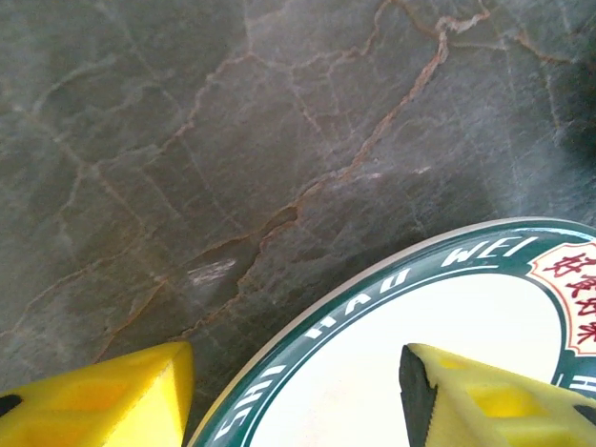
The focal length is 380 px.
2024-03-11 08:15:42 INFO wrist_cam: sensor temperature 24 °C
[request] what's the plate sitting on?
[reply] a dark marbled surface
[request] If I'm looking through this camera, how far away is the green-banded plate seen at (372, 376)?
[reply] 11.7cm
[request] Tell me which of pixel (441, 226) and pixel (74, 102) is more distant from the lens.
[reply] pixel (441, 226)
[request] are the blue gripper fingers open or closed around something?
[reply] the gripper fingers are actually yellow, not blue, and they're apart.
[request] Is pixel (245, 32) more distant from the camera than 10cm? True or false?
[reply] false
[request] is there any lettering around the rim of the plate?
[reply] yes, there is
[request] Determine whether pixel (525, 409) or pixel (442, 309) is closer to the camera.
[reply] pixel (525, 409)
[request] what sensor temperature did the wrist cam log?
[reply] the wrist cam logged a sensor temperature of 24 °C.
